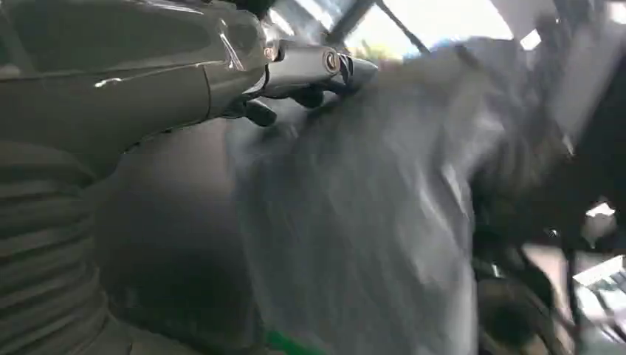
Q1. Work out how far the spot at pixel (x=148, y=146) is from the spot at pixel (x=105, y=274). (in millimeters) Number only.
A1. 164

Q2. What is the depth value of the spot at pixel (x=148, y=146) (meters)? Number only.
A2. 0.345

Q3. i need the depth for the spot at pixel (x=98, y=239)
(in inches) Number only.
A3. 9.4

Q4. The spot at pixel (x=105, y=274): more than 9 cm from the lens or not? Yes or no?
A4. Yes

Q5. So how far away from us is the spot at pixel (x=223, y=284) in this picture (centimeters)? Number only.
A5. 28.6

